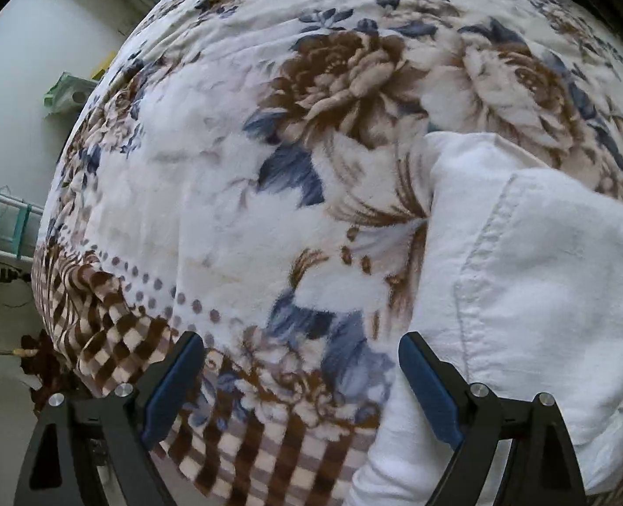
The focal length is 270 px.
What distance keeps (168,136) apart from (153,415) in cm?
26.4

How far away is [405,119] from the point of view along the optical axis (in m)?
0.157

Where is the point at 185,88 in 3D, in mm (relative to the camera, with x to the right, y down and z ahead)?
(-144, -192, 244)

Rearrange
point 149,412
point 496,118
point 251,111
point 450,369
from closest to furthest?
point 149,412, point 450,369, point 496,118, point 251,111

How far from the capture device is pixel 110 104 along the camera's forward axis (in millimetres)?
321

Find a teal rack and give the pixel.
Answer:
(5,224)

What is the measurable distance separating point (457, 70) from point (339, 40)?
4.32 inches

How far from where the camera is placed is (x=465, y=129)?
142 millimetres

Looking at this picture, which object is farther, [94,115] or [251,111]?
[94,115]

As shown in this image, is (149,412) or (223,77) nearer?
(149,412)

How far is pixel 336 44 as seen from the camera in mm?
190

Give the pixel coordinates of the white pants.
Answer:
(539, 294)

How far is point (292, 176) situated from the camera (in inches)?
6.98

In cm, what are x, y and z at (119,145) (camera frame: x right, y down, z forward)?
(-25.4, -14.6, 27.0)

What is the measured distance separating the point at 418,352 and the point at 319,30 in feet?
0.931

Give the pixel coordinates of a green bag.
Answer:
(66, 93)

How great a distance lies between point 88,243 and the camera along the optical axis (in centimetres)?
25.2

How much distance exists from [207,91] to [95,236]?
21.5cm

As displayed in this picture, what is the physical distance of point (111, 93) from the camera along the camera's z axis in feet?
1.076

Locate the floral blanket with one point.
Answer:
(254,180)

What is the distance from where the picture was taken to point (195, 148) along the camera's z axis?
0.704 feet
